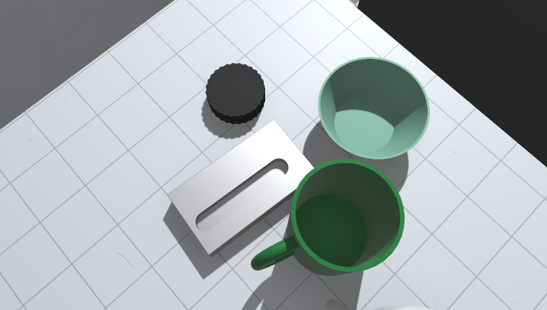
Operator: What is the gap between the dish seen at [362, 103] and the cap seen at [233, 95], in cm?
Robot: approximately 6 cm
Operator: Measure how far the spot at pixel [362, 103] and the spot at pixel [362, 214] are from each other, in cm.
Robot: approximately 11 cm
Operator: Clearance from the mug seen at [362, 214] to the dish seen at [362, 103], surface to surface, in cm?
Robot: approximately 3 cm
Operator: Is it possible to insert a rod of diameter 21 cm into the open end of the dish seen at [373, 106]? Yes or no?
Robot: no
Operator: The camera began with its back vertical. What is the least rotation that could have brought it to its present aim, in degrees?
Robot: approximately 72°
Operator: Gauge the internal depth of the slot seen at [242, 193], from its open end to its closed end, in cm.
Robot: approximately 1 cm
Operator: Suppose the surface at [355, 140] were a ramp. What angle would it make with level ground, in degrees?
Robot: approximately 0°
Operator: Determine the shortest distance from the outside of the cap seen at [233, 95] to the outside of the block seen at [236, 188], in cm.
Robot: approximately 2 cm
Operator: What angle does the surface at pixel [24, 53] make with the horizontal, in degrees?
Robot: approximately 90°
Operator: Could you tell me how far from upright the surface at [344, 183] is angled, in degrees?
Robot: approximately 0°
